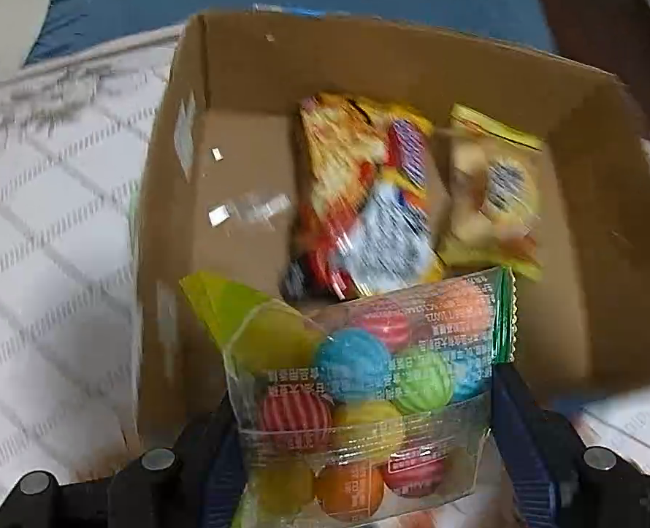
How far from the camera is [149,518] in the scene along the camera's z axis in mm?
62

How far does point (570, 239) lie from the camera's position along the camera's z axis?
13.72 inches

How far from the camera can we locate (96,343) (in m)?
0.269

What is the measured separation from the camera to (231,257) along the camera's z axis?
0.309 metres

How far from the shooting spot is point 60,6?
0.758 metres

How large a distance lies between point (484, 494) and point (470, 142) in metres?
0.272

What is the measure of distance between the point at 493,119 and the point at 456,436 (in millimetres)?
318

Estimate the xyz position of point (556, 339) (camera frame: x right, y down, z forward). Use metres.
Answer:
(0.186, 0.063, 0.325)

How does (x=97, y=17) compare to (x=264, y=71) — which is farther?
(x=97, y=17)

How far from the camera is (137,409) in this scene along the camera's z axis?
0.582ft

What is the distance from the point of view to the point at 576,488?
6.5 centimetres

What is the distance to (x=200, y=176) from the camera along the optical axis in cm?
32.2

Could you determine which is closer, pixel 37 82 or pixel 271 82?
pixel 271 82

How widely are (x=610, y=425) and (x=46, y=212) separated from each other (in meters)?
0.483

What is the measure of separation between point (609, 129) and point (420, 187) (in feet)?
0.556

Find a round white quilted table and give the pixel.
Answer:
(7, 313)

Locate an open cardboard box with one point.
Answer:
(196, 167)

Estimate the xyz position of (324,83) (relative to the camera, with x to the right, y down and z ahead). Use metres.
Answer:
(-0.002, -0.132, 0.312)

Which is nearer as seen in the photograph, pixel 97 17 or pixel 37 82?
pixel 37 82
